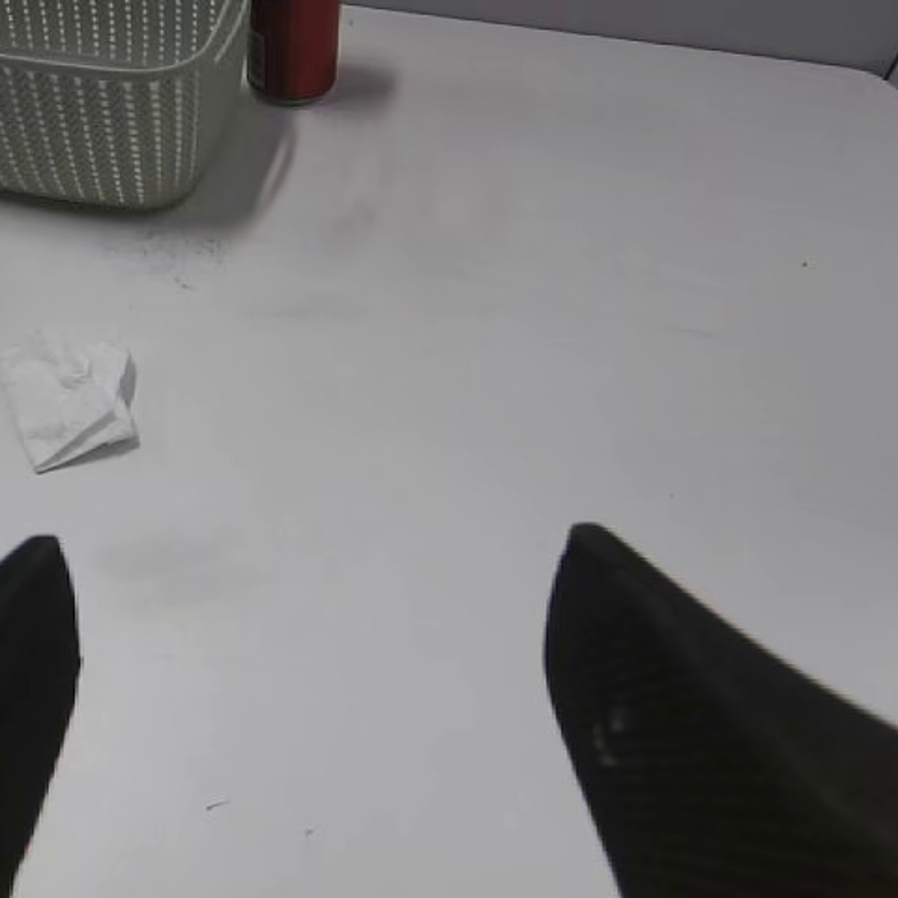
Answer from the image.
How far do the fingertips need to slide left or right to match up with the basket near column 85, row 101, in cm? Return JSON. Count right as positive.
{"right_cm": -10}

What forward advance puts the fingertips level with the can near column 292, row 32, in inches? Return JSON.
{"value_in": 17}

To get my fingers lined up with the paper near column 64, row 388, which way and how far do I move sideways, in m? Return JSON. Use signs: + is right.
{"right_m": -0.11}

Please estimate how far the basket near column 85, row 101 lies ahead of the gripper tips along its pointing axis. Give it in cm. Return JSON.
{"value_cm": 33}

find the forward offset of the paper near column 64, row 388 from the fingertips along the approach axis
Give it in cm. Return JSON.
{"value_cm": 27}

